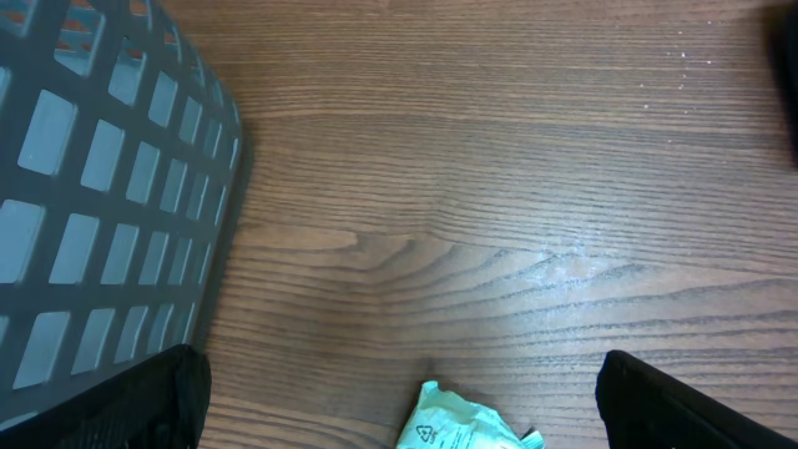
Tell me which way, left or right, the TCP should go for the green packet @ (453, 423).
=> Going by the photo, right.
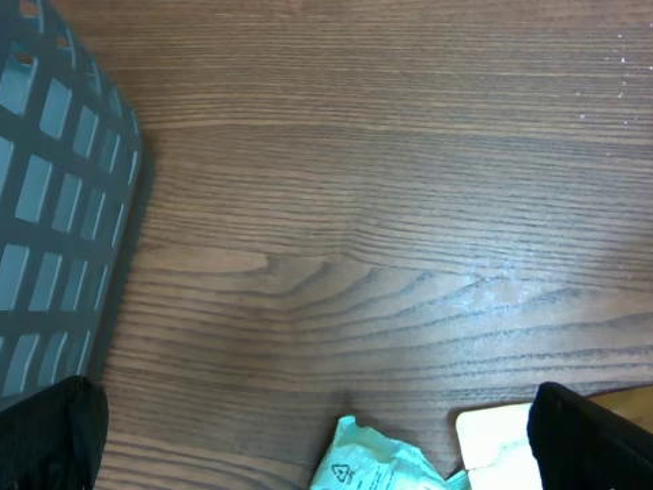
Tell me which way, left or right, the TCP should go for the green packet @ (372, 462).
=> Going by the photo, right.
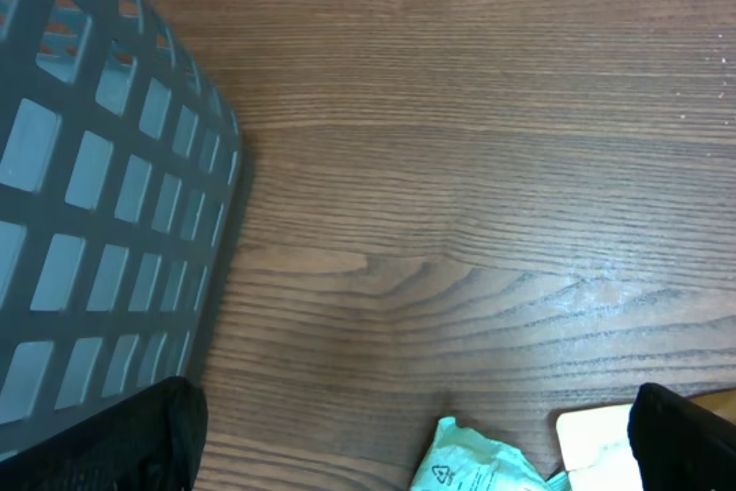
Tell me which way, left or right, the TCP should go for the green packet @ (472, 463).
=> Going by the photo, right.
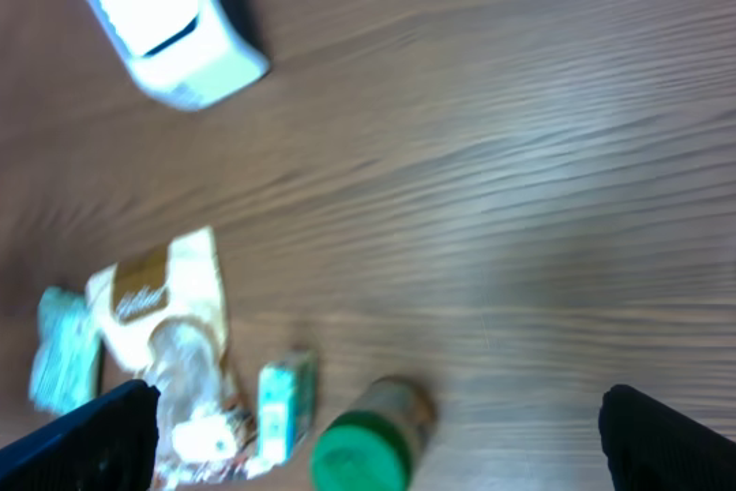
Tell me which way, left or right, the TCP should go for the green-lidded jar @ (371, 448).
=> Going by the photo, left.
